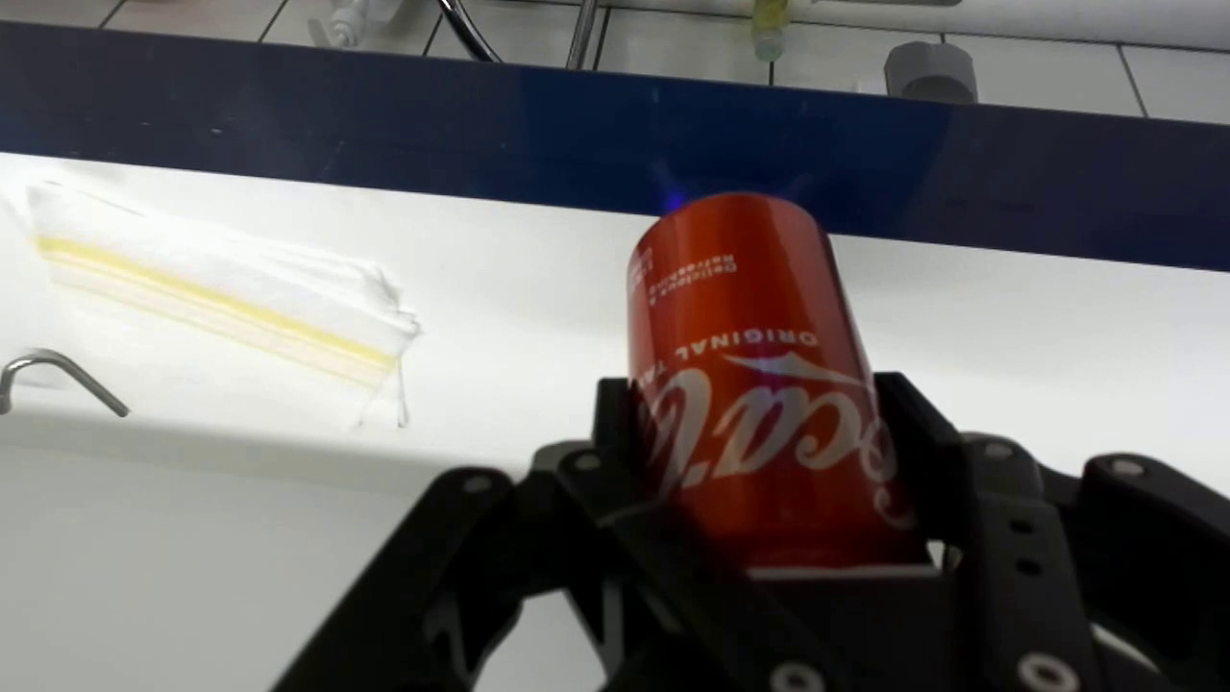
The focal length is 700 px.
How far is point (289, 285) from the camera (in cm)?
29.7
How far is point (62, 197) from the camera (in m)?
0.266
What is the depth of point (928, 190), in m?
0.241
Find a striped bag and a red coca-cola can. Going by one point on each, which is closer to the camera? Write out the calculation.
Striped bag: at (222, 299), depth: about 31.2 cm
Red coca-cola can: at (750, 385), depth: about 13.8 cm
Comparison: 13.8 < 31.2
Closer to the camera: red coca-cola can
